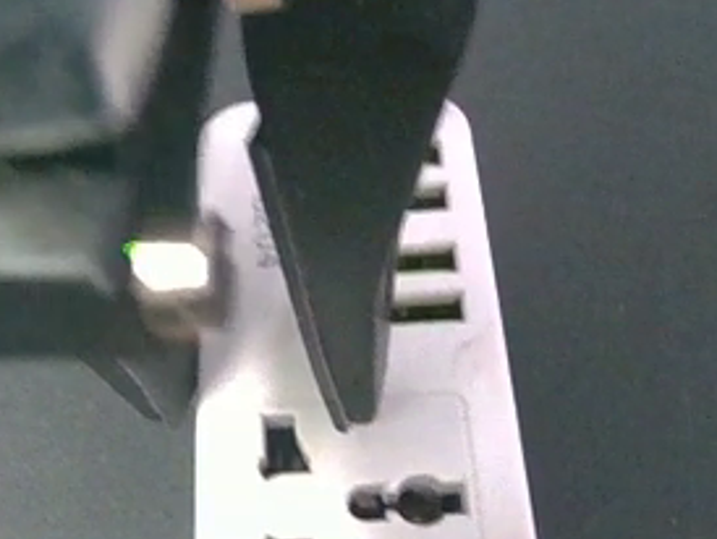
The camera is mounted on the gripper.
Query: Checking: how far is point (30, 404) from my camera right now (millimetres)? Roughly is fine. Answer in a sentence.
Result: The depth is 192 mm.
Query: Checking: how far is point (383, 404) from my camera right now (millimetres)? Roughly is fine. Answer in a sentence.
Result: The depth is 165 mm.
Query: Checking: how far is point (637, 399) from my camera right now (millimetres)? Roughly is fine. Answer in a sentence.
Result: The depth is 194 mm.
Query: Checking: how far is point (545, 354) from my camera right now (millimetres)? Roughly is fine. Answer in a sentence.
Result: The depth is 199 mm.
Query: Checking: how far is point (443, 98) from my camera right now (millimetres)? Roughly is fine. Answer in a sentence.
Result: The depth is 101 mm.
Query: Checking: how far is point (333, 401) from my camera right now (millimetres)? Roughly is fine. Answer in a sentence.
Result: The depth is 150 mm.
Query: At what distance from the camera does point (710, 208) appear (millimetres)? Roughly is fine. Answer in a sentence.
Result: Point (710, 208) sits about 217 mm away.
